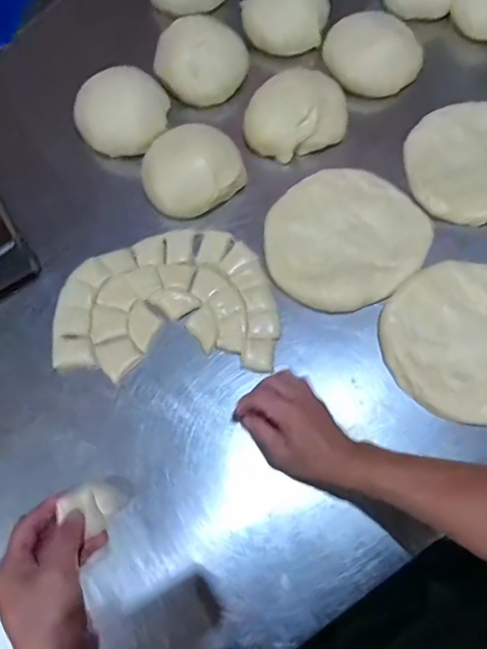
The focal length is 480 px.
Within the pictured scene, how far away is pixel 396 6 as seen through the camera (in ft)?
2.562

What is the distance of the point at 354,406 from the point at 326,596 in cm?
20.1

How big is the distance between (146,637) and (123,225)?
47.7 centimetres

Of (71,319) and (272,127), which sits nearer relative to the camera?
(71,319)

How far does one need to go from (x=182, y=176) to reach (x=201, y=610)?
1.594 ft

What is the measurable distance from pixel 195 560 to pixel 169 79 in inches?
24.44

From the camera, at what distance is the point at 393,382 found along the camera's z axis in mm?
556

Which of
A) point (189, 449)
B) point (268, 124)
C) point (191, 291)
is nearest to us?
point (189, 449)

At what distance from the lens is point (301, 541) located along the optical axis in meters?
0.486

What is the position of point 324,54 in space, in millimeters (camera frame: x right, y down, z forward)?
(120, -398, 743)

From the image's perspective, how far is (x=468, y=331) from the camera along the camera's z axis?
56.1 centimetres

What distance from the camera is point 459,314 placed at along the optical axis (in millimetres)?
567

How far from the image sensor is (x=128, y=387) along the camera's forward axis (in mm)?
546

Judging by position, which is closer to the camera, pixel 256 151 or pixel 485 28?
pixel 256 151

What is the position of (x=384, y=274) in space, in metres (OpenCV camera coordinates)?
(0.171, -0.060, 0.590)

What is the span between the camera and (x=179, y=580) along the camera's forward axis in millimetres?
473

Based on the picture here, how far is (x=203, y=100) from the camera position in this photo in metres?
0.682

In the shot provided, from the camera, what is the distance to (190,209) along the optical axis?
0.619 metres

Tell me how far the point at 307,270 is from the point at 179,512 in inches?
12.47

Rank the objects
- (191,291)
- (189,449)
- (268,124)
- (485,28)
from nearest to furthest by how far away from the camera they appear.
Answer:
(189,449)
(191,291)
(268,124)
(485,28)

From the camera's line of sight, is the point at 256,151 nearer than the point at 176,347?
No

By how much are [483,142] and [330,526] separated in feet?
1.780

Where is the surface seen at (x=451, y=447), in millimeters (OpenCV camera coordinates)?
(227, 135, 519)
